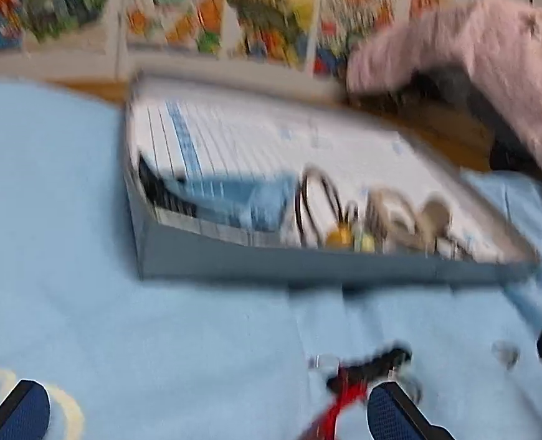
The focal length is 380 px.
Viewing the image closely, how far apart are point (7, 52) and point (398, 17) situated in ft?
3.868

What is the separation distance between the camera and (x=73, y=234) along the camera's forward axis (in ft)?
0.566

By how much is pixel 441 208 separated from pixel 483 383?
0.374ft

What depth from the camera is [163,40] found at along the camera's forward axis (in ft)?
3.126

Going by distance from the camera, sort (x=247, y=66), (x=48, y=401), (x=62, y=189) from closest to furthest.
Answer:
(x=48, y=401) < (x=62, y=189) < (x=247, y=66)

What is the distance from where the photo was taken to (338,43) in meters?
1.072

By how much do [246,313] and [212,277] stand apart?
0.078 ft

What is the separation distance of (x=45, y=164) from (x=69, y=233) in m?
0.054

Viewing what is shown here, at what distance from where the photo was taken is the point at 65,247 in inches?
6.48

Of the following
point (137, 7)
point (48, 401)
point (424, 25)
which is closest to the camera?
point (48, 401)

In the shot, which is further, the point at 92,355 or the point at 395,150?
the point at 395,150

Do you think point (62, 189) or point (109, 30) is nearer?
point (62, 189)

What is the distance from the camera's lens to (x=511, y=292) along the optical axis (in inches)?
10.62

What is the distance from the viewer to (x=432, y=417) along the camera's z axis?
149 mm

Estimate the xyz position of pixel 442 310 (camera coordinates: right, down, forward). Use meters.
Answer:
(0.110, 0.052, 0.221)

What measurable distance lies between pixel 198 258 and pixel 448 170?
361 mm

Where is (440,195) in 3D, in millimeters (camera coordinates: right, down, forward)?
(178, -30, 375)

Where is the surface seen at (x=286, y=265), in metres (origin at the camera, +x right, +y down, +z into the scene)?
(0.008, 0.022, 0.182)

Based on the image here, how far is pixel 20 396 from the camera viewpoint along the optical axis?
7.8cm

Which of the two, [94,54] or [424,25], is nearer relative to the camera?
[424,25]

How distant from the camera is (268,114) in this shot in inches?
15.53

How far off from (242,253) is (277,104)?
0.267m

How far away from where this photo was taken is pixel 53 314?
0.132 m
